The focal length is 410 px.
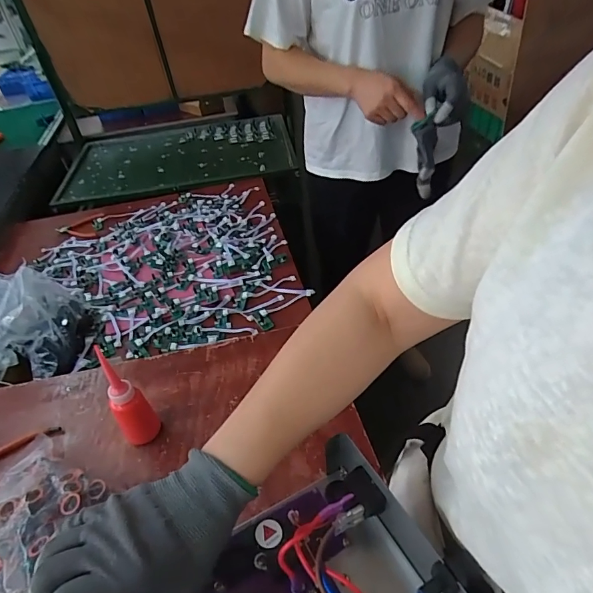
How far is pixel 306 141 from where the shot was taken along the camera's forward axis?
1.121 metres

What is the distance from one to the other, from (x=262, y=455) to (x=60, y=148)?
188.6 centimetres

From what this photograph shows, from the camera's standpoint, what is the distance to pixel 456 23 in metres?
0.965

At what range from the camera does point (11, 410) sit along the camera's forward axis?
601 mm

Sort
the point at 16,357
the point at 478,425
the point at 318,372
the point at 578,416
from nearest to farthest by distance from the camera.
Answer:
the point at 578,416
the point at 478,425
the point at 318,372
the point at 16,357

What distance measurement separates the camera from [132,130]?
1.824 meters

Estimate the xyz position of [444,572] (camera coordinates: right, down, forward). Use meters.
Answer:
(0.091, 0.170, 0.247)

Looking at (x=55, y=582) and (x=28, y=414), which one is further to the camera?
(x=28, y=414)

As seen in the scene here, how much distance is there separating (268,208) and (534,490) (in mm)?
1091

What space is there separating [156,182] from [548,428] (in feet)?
4.732

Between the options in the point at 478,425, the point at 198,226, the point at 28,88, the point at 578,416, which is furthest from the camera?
the point at 28,88

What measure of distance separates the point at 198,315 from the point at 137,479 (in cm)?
40.2

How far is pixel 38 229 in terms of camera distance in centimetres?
121.6

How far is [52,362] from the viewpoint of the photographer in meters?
0.738

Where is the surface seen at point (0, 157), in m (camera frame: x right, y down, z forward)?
(-1.117, -0.520, 1.549)

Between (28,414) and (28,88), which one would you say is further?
(28,88)

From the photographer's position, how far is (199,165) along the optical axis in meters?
1.508

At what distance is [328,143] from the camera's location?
41.09 inches

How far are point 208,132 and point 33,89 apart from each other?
1.024 meters

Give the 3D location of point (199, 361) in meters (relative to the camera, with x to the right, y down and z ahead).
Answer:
(-0.157, 0.106, 0.652)

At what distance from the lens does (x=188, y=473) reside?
29.8 cm

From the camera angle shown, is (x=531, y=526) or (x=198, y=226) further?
(x=198, y=226)

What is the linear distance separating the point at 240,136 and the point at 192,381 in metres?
1.331
